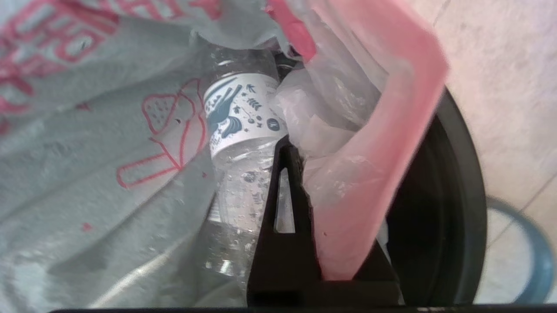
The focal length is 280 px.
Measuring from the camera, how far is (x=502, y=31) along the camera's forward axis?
0.308 m

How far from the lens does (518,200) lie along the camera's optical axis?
0.370 metres

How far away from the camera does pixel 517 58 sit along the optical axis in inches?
12.37

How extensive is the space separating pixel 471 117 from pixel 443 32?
110mm

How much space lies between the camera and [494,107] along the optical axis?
1.101 feet

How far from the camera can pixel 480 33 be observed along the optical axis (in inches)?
12.28

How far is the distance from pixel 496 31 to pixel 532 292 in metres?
0.372

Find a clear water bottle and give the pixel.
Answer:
(237, 143)

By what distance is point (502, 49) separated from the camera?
1.029 ft

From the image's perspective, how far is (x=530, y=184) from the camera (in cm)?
36.1

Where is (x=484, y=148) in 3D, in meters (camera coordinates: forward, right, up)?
(0.355, 0.264, 0.012)

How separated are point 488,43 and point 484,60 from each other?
18 mm

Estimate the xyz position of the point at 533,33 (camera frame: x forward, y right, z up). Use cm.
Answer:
(30.4, 27.9, 13.8)

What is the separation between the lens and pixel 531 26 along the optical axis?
11.90 inches

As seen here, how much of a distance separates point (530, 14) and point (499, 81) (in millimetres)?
71
